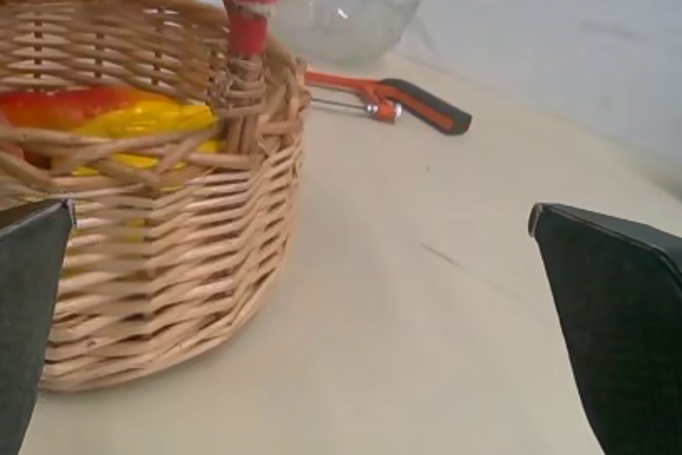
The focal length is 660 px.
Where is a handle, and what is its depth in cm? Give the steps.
Pixel: (428, 107)
Edges: (380, 82), (468, 130)
Apparent size = sqrt((468 - 380)^2 + (130 - 82)^2) = 100 px
Physical size ≈ 9.1 cm
Depth = focal length * physical size / apparent size = 660 * 9.1 / 100 = 60.1 cm
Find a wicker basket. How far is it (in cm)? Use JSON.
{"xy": [176, 255], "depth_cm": 21.8}
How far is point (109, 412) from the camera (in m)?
0.24
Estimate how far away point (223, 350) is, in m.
0.28
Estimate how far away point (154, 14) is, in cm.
36.7
